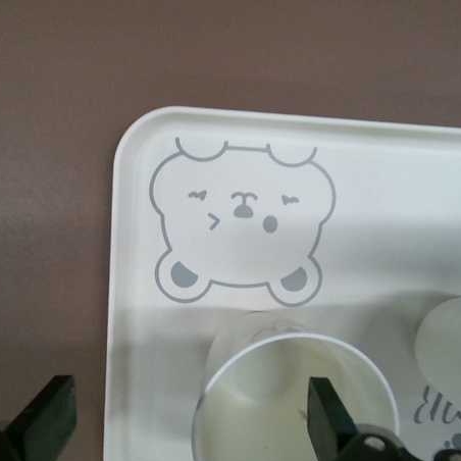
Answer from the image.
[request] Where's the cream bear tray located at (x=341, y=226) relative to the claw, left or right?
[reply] Right
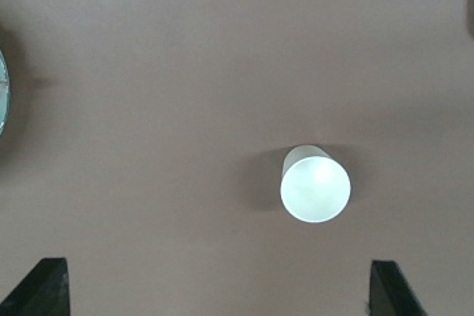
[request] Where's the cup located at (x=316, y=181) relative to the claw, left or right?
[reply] Right
